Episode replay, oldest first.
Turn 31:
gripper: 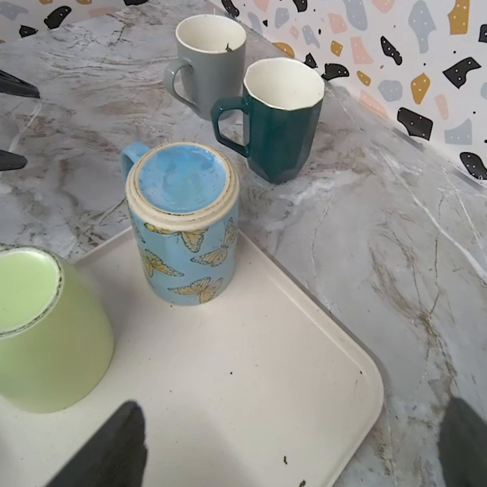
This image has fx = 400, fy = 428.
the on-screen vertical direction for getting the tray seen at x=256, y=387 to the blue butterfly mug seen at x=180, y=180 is up
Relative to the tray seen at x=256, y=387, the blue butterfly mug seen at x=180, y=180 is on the left in the image.
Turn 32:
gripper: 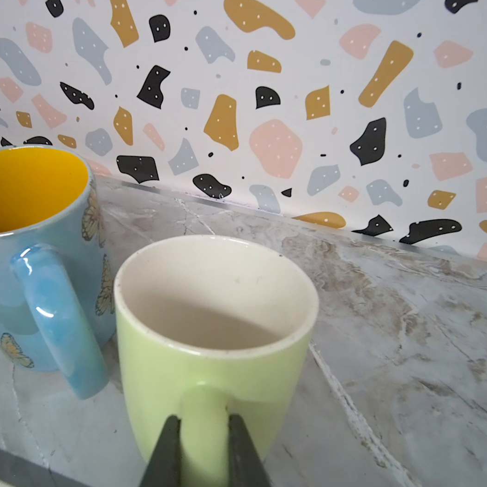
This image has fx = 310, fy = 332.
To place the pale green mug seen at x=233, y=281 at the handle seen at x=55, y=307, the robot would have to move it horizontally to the left in the image.
